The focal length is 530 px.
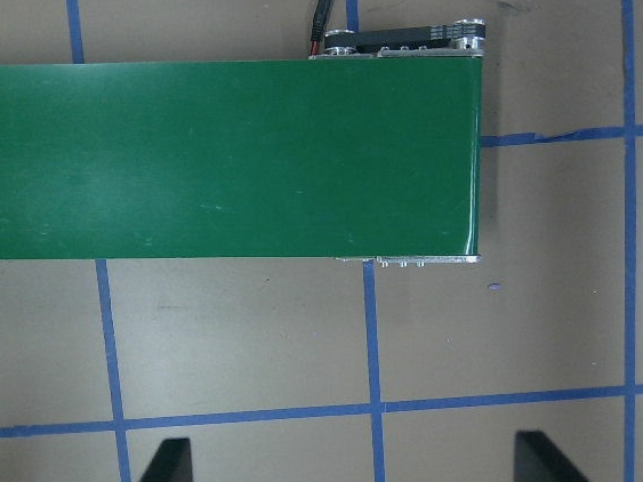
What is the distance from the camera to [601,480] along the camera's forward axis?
50.8 centimetres

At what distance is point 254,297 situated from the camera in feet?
1.591

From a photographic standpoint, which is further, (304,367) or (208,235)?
(304,367)

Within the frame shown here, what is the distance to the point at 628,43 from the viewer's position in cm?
46.2

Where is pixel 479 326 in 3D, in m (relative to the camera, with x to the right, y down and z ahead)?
(0.146, 0.079, 0.490)

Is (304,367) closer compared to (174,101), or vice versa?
(174,101)

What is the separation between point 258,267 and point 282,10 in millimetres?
226

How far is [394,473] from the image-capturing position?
1.658 feet

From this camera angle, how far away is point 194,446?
501 mm

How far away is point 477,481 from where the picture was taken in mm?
507

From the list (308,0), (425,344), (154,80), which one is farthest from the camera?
(425,344)

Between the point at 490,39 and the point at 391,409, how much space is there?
1.134ft

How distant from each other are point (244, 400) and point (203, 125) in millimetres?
258

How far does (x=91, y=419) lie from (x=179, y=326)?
12.6 centimetres

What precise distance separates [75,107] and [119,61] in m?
0.083

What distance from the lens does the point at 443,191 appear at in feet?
1.334

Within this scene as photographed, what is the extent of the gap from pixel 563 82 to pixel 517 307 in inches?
8.02

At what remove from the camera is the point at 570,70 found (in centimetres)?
46.4

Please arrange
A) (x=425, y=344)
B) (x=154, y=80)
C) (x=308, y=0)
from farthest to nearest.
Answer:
(x=425, y=344)
(x=308, y=0)
(x=154, y=80)

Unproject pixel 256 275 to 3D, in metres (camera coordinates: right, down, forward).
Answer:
(-0.060, 0.032, 0.482)

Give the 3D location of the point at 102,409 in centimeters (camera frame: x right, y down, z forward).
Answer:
(-20.8, 16.0, 49.6)

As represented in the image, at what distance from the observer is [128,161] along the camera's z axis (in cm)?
40.2

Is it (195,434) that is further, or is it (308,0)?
(195,434)
